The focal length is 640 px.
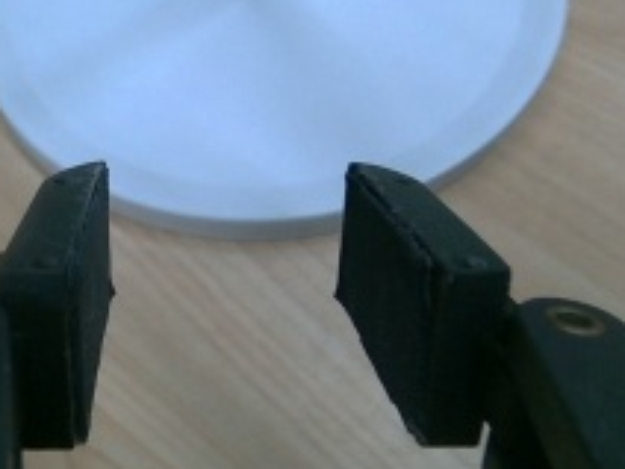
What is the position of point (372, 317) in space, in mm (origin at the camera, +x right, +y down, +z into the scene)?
(8, 12, 97)

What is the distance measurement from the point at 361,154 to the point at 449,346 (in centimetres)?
11.9

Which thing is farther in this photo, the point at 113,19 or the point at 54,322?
the point at 113,19

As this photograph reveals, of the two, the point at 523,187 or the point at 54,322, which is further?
the point at 523,187

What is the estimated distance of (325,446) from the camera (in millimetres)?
169

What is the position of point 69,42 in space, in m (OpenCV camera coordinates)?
(-0.084, -0.066, 0.207)

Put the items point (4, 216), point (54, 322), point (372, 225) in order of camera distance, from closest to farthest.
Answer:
point (54, 322) < point (372, 225) < point (4, 216)

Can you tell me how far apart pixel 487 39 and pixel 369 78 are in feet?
0.131

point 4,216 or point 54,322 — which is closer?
point 54,322

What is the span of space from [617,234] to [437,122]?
0.058 meters

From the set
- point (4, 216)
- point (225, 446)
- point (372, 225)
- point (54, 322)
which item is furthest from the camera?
point (4, 216)

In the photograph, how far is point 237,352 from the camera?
177 millimetres

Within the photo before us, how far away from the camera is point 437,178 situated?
0.635 feet

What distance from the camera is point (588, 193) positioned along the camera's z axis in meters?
0.205

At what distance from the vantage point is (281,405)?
0.172 m

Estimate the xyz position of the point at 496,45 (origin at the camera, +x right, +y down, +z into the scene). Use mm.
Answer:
(57, -60, 213)

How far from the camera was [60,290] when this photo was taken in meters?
0.071

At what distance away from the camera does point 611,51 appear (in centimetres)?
22.8

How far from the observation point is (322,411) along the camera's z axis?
0.173 m

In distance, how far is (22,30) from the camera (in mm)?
208

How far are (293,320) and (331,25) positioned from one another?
10.0 centimetres

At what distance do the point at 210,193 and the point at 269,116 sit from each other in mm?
32
